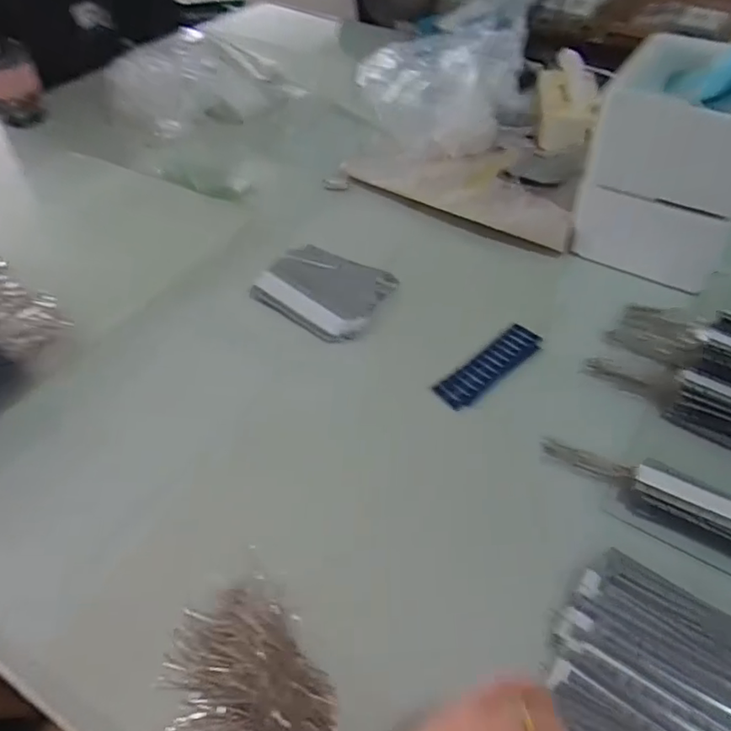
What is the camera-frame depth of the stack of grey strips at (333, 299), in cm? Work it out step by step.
Edges: (270, 264), (369, 324)
Physical span across the view ≈ 13.1 cm
Span in pixels = √((369 - 270)² + (324 - 264)²) = 116 px
Focal length ≈ 590 px
Distance from the camera = focal length × physical span / span in pixels = 590 × 13.1 / 116 = 66.6 cm
